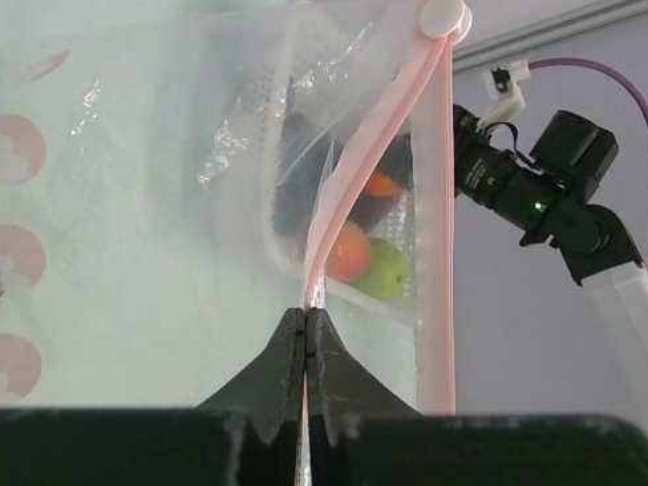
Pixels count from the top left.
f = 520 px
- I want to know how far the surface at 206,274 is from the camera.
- 0.404 metres
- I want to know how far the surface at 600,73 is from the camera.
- 0.763 metres
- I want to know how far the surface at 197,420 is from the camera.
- 0.034 metres
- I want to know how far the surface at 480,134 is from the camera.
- 0.531 metres
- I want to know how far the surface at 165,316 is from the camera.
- 0.381 metres
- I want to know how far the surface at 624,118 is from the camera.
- 0.743 metres
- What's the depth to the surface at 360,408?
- 0.080 metres
